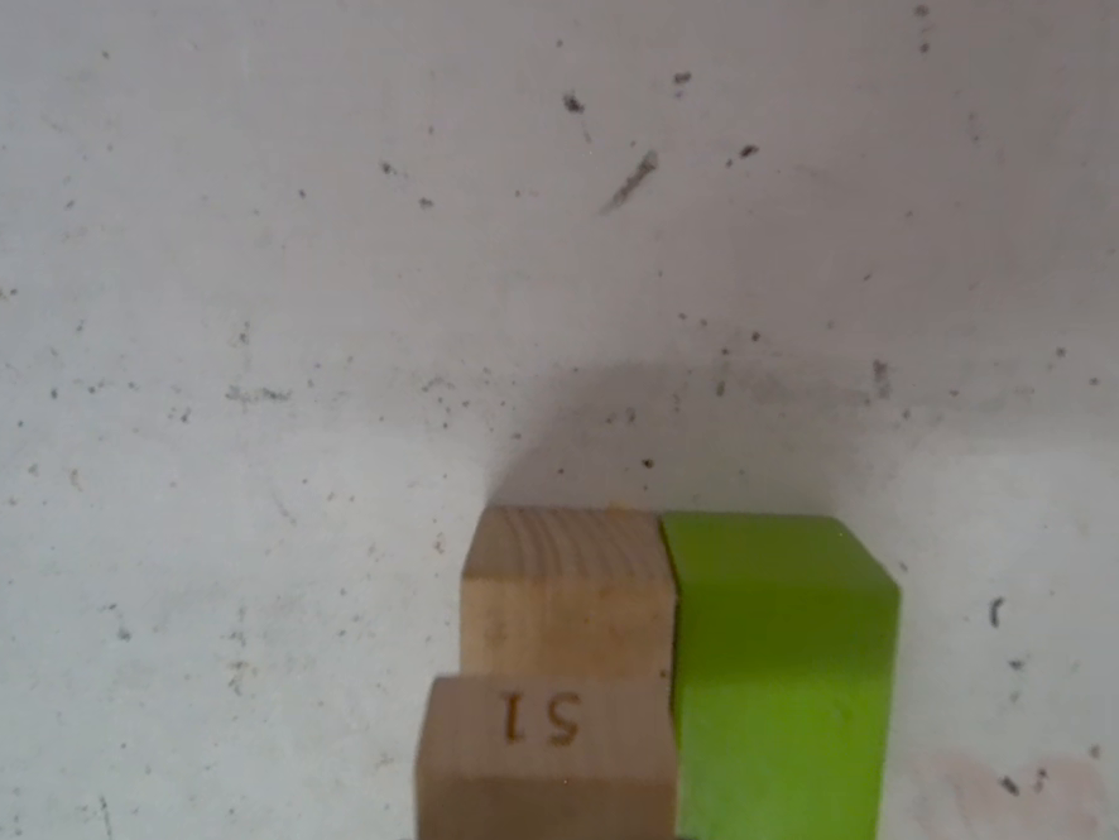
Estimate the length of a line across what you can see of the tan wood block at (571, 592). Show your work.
Physical size ≈ 2.8 cm
Opposite edges: (462, 589), (674, 596)
Size in pixels = √((674 - 462)² + (596 - 589)²) = 212 px
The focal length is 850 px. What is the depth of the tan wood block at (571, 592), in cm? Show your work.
Distance = focal length × physical size / size in pixels = 850 × 2.8 / 212 = 11.2 cm
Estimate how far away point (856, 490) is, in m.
0.140
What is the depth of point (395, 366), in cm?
13.9
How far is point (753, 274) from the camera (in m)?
0.134
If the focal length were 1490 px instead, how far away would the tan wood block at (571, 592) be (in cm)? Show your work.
Distance = focal length × physical size / size in pixels = 1490 × 2.8 / 212 = 19.7 cm
